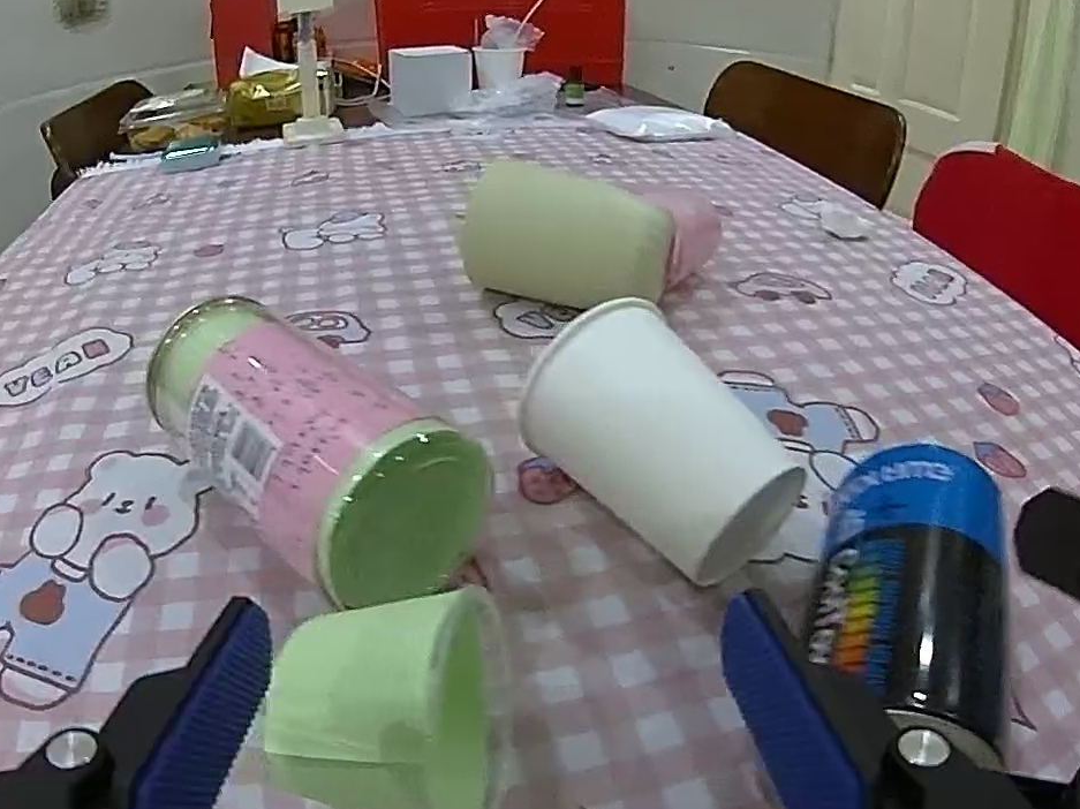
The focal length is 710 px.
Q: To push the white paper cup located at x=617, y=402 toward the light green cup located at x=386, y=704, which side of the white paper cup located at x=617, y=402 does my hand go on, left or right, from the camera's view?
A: right
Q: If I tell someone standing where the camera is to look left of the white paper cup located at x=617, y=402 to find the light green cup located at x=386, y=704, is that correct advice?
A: yes
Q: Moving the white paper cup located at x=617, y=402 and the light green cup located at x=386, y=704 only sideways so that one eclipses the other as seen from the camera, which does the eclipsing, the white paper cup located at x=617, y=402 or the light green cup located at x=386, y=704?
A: the light green cup
